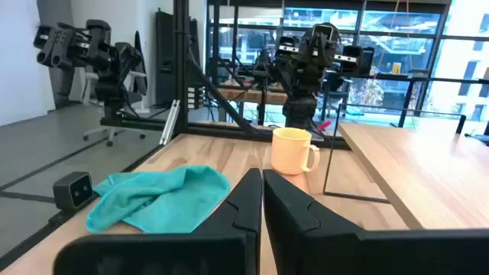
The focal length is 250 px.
three-part gripper move to the cloth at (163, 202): left: 14.2 centimeters; down: 18.9 centimeters; forward: 24.8 centimeters
gripper tip distance to the mug at (291, 140): 43.3 centimeters
camera-to-small black box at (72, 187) distance: 37.0 centimeters
the small black box offset left or right of the gripper: left: 26.8 centimeters
